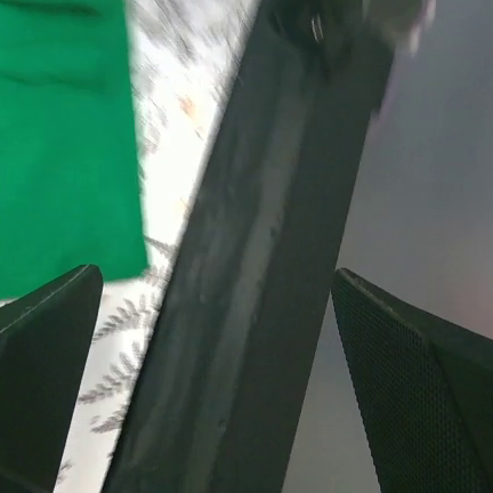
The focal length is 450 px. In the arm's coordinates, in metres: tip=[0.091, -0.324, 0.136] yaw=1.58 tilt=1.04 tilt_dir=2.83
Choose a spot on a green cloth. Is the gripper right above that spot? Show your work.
Green cloth: at (1, 178)
Spot straight below the gripper: (117, 270)
Offset right in the image ~ -0.062 m
Offset up in the image ~ 0.047 m
Image right, in the arm's axes = (cos(yaw), sin(yaw)) = (cos(1.58), sin(1.58)) = (-0.009, 1.000)
Image up, in the arm's axes = (-sin(yaw), cos(yaw)) = (-1.000, -0.009)
Move = offset right * image right + offset up * image up = -0.062 * (-0.009, 1.000) + 0.047 * (-1.000, -0.009) = (-0.046, -0.062) m
Goal = tip + move = (0.091, -0.324) + (-0.046, -0.062) = (0.045, -0.386) m
Length of the move = sqrt((-0.046)**2 + (-0.062)**2) = 0.077 m
Lined up (within 0.02 m)? 0.077 >= 0.02, so no
